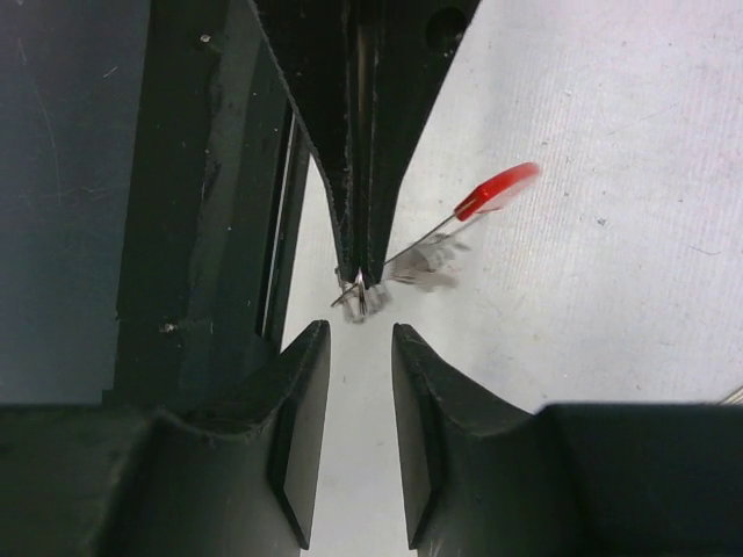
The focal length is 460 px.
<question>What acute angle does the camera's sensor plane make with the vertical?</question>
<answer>approx. 78 deg</answer>
